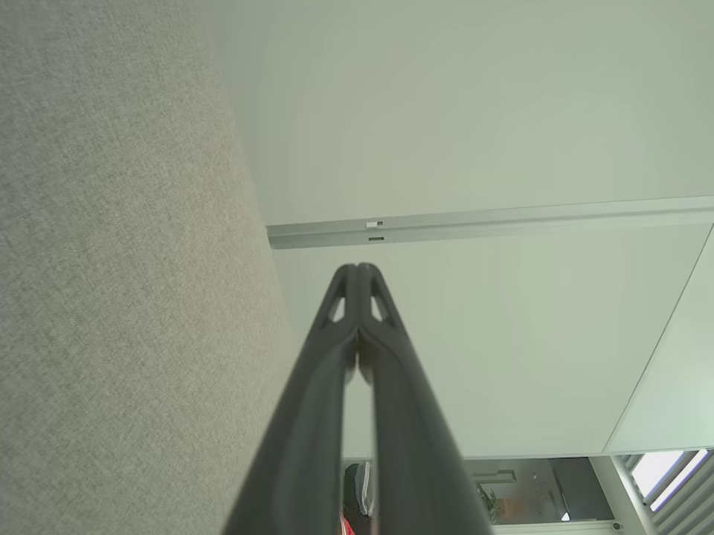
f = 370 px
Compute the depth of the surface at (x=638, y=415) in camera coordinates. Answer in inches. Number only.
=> 40.0
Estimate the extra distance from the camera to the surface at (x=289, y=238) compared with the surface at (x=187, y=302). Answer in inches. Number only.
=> 21.9
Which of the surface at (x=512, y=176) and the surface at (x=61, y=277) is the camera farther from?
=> surface at (x=512, y=176)
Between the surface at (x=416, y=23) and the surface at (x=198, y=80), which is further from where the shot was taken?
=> surface at (x=416, y=23)
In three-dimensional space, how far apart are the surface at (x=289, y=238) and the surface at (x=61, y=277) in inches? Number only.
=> 25.6
